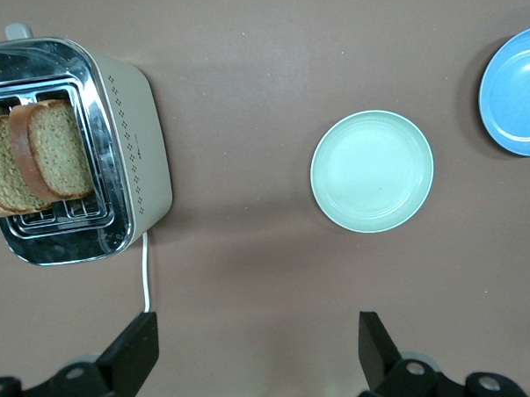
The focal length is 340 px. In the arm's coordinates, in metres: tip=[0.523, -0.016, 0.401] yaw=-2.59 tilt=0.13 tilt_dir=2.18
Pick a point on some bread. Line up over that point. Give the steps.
Bread: pixel (51, 155)
Spot straight below the gripper: (273, 173)
Gap right in the picture: about -0.221 m
Gap up in the picture: about 0.059 m
Picture right, in the arm's axes = (cos(yaw), sin(yaw)) = (cos(-2.59), sin(-2.59)) = (-0.852, -0.524)
Picture up, in the arm's axes = (-sin(yaw), cos(yaw)) = (0.524, -0.852)
Move = gap right * picture right + gap up * picture up = -0.221 * (-0.852, -0.524) + 0.059 * (0.524, -0.852) = (0.219, 0.066) m
Target = tip + move = (0.523, -0.016) + (0.219, 0.066) = (0.742, 0.050) m
Distance to move = sqrt(0.219^2 + 0.066^2) = 0.229 m
Lined up before the move (within 0.02 m)? 0.229 >= 0.02, so no
